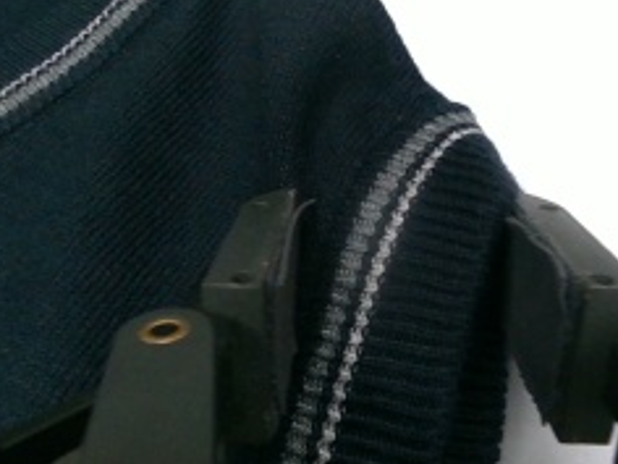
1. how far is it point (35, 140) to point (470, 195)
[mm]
92
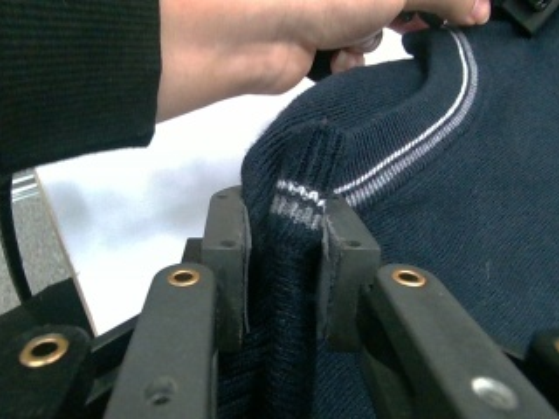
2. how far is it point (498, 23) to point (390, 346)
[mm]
235
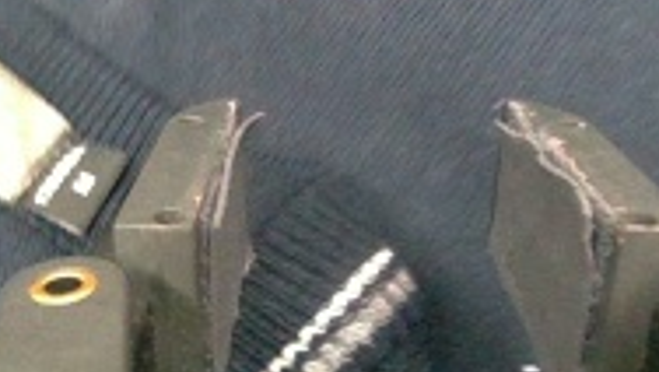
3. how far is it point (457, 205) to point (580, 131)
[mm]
36
